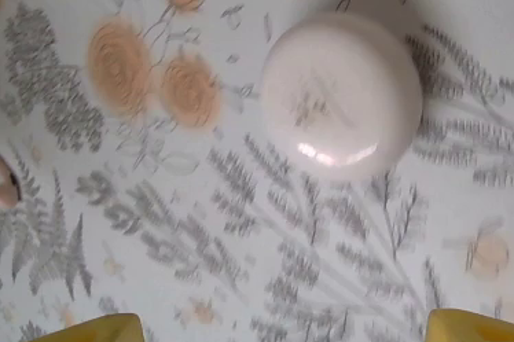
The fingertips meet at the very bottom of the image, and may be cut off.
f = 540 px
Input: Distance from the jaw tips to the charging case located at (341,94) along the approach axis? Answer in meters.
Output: Something like 0.065 meters.
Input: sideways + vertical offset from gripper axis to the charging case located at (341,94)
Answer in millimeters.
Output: The gripper should go 16 millimeters right and 20 millimeters up.
